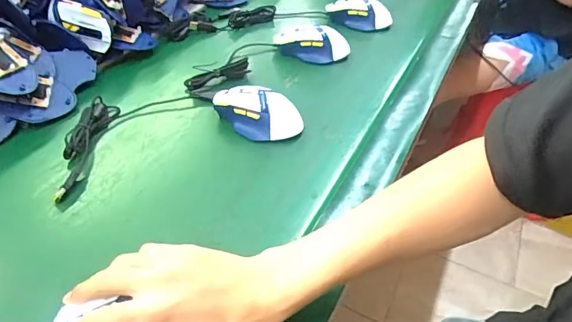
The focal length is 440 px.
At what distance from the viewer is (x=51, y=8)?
1.967 feet

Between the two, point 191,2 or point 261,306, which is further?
point 191,2

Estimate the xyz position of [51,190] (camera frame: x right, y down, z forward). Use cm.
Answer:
(-25.3, 3.2, 47.3)

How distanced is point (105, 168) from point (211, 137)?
0.13 meters

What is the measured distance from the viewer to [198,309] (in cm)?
30.7

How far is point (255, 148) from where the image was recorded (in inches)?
21.15

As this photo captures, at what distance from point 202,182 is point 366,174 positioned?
19.2 centimetres

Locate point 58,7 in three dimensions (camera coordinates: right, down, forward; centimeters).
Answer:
(-30.8, -20.7, 59.4)

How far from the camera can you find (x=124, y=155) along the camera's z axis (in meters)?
0.51

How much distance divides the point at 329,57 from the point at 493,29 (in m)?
0.72

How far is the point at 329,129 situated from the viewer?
573 millimetres

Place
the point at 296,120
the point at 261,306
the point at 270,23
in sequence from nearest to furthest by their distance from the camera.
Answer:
the point at 261,306 → the point at 296,120 → the point at 270,23

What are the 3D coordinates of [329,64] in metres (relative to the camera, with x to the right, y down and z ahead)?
(0.069, -0.152, 0.689)

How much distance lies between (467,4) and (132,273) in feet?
2.69

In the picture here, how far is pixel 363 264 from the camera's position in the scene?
334 millimetres

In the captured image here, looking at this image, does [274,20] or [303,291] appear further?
[274,20]

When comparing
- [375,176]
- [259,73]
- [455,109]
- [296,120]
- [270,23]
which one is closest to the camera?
[375,176]

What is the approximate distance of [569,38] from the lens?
1.09 m

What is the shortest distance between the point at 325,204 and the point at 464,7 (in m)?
0.61

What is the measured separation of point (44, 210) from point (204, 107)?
22.7cm

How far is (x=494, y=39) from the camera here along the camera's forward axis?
1.19 metres

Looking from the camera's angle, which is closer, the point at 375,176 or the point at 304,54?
the point at 375,176

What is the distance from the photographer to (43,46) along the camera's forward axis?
1.890 ft
